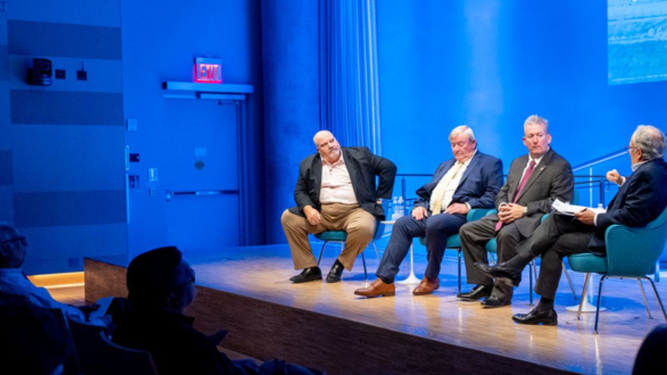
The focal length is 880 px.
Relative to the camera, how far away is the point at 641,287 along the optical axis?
173 inches

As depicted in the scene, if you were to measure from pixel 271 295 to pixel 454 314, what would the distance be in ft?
4.27

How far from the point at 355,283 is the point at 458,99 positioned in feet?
11.7

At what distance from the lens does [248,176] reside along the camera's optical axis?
1053 cm

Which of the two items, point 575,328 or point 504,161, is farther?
point 504,161

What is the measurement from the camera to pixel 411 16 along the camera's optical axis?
31.8 feet

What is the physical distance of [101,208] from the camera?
29.5 ft

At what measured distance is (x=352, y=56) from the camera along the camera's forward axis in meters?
10.0

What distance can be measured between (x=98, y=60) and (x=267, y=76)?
206cm

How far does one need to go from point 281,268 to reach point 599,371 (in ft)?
13.2

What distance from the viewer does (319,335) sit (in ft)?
15.9

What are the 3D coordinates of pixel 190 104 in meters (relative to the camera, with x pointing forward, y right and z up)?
(10.15, -1.61, 0.94)

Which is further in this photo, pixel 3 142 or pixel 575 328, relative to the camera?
pixel 3 142

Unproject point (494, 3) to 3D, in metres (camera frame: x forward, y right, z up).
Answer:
(8.69, 1.62, 1.86)

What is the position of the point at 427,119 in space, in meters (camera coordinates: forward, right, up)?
(9.58, 1.03, 0.74)

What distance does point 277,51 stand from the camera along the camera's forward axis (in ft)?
33.3

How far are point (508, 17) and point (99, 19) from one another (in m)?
4.06

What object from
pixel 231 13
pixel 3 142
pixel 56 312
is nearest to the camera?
pixel 56 312

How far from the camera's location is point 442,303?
204 inches

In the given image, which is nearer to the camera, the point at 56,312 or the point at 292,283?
the point at 56,312

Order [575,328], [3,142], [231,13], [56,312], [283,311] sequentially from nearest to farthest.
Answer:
[56,312], [575,328], [283,311], [3,142], [231,13]

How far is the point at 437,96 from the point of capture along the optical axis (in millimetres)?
9427

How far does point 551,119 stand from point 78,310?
5.71 m
